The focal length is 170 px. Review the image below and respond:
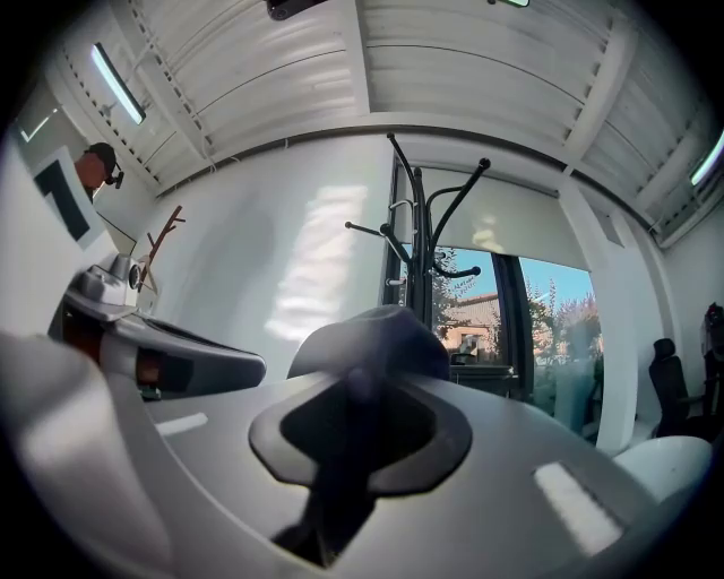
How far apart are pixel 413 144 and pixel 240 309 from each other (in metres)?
1.536

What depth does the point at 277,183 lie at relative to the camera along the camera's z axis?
3.102 ft

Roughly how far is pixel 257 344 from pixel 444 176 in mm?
1532

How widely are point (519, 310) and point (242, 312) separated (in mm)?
1329

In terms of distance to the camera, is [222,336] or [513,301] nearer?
[222,336]

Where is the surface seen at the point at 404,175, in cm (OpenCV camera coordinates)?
(29.9, -80.9, 110.6)

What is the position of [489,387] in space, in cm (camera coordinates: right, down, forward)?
(58.6, 47.2, 62.2)

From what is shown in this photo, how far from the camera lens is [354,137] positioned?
3.653 feet

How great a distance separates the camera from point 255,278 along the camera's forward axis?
2.227 feet

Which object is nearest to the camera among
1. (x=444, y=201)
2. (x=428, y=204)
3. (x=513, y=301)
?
(x=428, y=204)

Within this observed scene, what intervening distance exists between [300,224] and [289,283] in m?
0.311

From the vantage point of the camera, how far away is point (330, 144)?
3.610 ft

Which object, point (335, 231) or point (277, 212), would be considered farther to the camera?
point (277, 212)

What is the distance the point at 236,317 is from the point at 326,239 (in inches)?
20.06

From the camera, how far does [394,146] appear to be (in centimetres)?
37.5

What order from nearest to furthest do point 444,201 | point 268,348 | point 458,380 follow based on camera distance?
point 268,348
point 458,380
point 444,201

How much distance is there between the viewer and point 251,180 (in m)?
1.028

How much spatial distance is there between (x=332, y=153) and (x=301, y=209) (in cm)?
60.6

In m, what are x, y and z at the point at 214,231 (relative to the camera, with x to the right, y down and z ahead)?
(-0.948, -0.350, 0.854)

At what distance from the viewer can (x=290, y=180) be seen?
0.943 metres

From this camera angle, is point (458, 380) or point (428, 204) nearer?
point (428, 204)

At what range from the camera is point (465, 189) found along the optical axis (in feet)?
0.882

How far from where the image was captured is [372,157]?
953 millimetres
